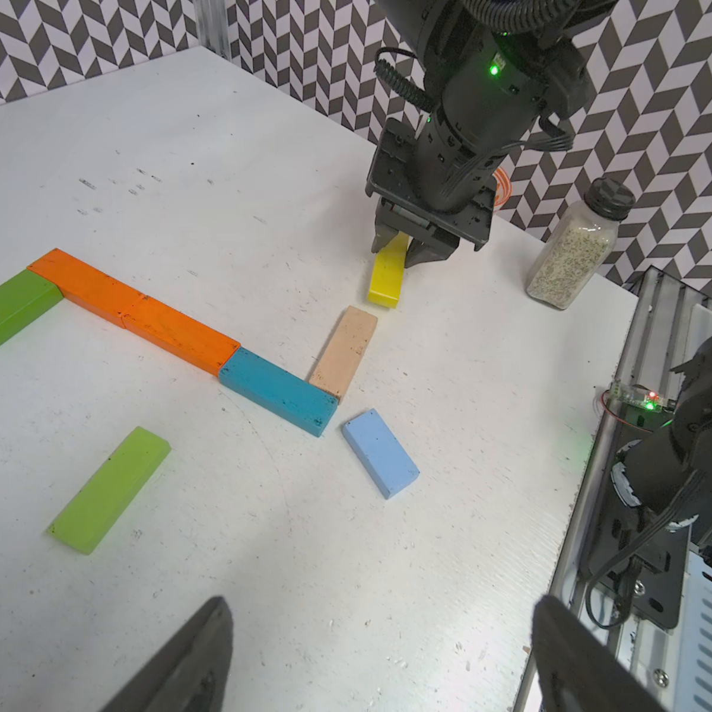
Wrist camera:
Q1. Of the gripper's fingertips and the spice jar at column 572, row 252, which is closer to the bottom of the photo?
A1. the gripper's fingertips

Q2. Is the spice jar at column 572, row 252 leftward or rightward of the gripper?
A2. right

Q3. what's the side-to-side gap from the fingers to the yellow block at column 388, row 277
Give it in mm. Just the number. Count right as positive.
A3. 24

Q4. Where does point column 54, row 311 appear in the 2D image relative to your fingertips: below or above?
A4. above

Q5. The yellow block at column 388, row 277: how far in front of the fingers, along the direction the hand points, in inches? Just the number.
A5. 12.8

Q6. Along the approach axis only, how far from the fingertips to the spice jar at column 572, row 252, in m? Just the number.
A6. 0.326

